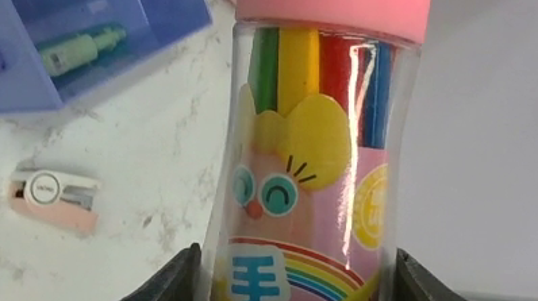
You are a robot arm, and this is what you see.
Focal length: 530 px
Could you tell me how long the pale pink stapler is in the real world, in mm? Answer in a sentence.
Answer: Measured along its longest side, the pale pink stapler is about 55 mm.
width of the pale pink stapler, in mm? Answer in a sentence.
Answer: The physical width of the pale pink stapler comes out to 34 mm.
Tell me the distance from the viewpoint to the pale pink stapler. Report lengths in mm. Answer in a sentence.
Answer: The camera depth at the pale pink stapler is 361 mm.
